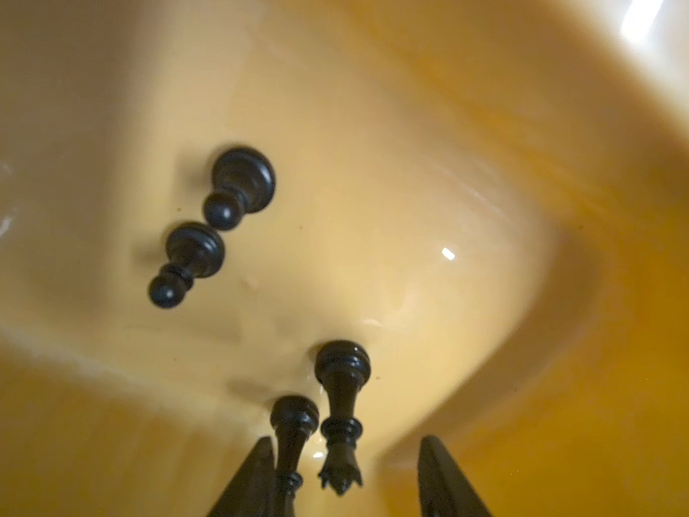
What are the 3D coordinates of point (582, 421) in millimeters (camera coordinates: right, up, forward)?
(78, -50, 109)

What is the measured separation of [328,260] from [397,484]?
0.111 m

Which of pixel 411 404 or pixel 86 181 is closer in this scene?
pixel 86 181

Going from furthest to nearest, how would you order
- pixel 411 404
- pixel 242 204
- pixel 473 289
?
pixel 411 404 → pixel 473 289 → pixel 242 204

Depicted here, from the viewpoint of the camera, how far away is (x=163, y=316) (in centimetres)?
11.4

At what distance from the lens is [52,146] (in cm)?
8.7

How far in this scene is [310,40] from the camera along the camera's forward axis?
0.074 metres

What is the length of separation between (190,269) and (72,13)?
0.186ft

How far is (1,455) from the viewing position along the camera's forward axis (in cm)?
10.3

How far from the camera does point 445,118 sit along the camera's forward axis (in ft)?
0.265

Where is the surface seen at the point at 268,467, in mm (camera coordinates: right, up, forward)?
(-19, -49, 85)

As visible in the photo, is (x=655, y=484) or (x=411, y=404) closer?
(x=655, y=484)

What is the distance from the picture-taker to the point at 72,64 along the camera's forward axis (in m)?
0.077

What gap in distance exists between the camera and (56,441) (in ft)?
0.366

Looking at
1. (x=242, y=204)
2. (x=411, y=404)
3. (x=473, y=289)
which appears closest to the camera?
(x=242, y=204)

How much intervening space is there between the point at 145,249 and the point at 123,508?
81mm

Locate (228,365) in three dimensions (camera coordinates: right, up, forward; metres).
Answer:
(-0.043, -0.038, 0.126)

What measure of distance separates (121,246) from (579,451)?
153mm

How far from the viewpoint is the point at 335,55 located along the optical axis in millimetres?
75

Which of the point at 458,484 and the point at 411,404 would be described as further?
the point at 411,404

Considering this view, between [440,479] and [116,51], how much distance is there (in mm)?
116

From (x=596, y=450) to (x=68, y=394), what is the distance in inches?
6.97

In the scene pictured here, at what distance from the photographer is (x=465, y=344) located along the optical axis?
0.386ft
